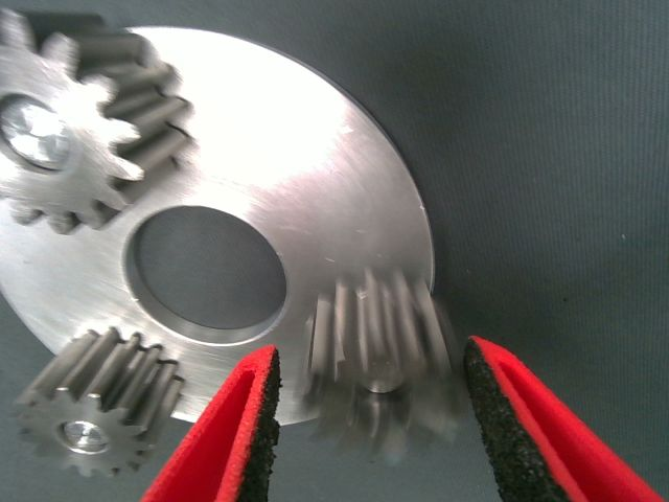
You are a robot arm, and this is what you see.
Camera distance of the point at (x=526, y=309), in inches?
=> 5.1 inches
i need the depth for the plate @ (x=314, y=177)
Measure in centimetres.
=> 10.5 centimetres
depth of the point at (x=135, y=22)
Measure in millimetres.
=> 95 millimetres
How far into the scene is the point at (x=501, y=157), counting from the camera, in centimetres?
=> 10.6 centimetres
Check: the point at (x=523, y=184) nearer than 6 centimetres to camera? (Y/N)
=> N
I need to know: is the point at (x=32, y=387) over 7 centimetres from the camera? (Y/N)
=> Y
